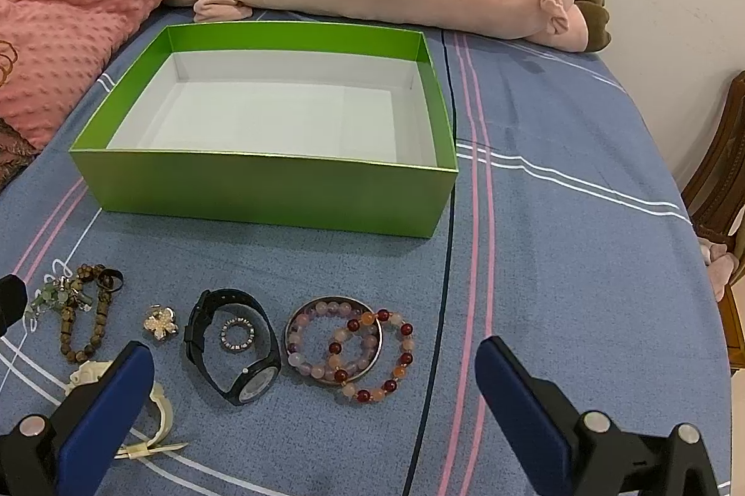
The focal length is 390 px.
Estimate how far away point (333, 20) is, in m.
0.498
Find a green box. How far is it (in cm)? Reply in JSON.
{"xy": [320, 125], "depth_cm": 35.7}
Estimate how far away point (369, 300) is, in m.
0.254
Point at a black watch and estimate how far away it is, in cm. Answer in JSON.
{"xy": [258, 376], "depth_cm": 21.5}
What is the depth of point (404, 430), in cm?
20.3
